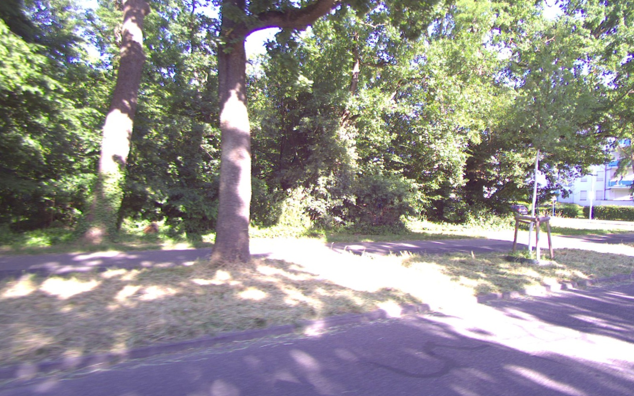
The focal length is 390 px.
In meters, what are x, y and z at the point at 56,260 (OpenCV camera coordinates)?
(-4.70, 1.09, 7.16)

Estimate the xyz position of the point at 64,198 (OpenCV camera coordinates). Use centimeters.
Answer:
(-862, 0, 1358)

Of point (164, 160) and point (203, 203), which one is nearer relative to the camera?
point (203, 203)

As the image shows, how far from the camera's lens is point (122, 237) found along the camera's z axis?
1015 cm

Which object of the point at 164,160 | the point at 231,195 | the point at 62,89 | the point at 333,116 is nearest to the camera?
the point at 231,195

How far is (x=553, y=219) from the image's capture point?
87.0 feet

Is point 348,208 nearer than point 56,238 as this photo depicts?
No

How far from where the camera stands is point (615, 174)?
184 feet

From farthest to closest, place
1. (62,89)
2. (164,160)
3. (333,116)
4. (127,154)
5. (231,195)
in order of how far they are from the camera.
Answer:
1. (164,160)
2. (333,116)
3. (127,154)
4. (62,89)
5. (231,195)

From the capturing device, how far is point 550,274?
7.88 m

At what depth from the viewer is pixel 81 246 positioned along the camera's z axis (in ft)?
29.0

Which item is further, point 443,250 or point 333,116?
point 333,116

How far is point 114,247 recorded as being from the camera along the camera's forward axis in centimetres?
879

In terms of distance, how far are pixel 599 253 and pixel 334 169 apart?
30.0 feet

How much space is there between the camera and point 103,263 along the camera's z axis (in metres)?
6.85

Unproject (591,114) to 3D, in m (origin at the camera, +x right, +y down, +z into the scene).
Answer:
(12.27, -3.57, 17.39)

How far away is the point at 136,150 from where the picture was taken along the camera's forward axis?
41.0ft

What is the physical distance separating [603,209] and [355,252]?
46631mm

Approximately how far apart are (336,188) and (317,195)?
88cm

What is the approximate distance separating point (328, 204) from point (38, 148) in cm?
1024

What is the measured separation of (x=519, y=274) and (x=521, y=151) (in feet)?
45.3

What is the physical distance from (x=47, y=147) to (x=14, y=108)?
2471 mm

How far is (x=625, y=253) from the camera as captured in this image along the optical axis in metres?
11.0
